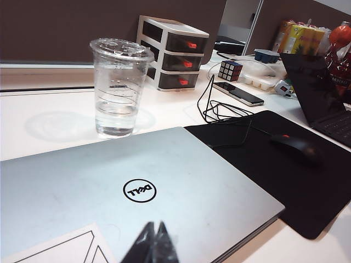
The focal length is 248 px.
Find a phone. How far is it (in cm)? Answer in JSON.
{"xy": [239, 93], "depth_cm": 77.2}
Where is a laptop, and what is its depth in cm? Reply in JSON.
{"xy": [109, 181], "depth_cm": 30.1}
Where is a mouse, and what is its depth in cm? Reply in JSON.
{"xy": [296, 146], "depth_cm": 48.6}
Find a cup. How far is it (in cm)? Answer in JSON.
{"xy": [119, 87], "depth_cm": 36.8}
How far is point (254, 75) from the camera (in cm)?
89.8
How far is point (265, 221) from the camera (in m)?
0.30
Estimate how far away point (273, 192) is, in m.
0.38
